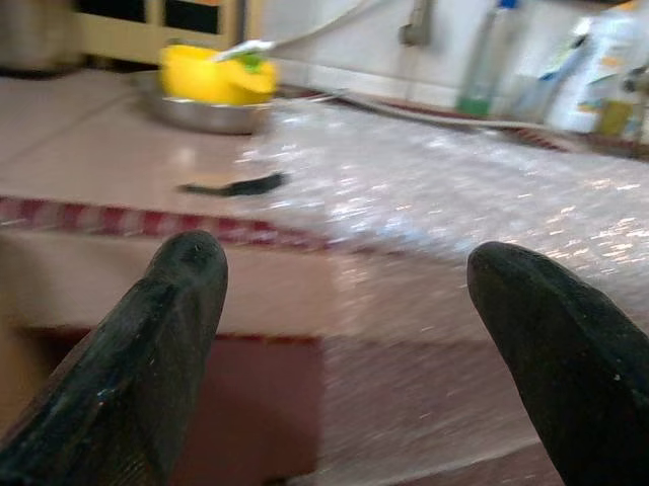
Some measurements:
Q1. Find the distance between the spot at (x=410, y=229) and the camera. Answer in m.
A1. 0.228 m

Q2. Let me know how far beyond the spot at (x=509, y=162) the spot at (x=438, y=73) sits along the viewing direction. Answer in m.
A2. 0.418 m

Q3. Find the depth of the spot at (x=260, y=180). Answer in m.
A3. 0.261 m

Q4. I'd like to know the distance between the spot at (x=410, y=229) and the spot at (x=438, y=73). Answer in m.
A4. 0.615 m

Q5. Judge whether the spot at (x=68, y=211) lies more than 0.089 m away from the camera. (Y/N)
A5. Y

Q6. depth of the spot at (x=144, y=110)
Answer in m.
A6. 0.388 m

